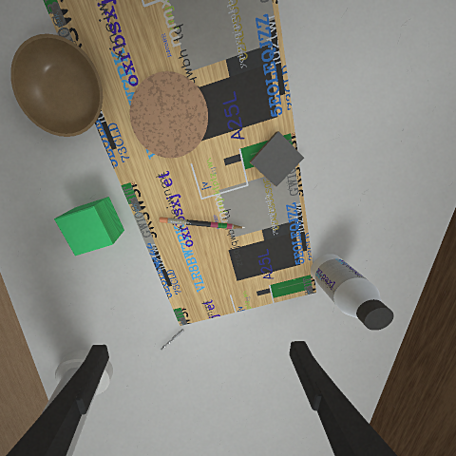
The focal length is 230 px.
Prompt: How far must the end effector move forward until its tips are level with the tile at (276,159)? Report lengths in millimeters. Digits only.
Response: 193

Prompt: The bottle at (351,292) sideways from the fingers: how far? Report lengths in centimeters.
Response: right by 17.2

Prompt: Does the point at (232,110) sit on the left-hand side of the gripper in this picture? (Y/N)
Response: N.

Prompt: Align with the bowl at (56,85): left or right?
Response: left

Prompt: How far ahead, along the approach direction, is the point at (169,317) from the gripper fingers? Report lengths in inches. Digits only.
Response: 7.9

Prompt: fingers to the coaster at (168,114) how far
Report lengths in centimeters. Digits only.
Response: 23.7

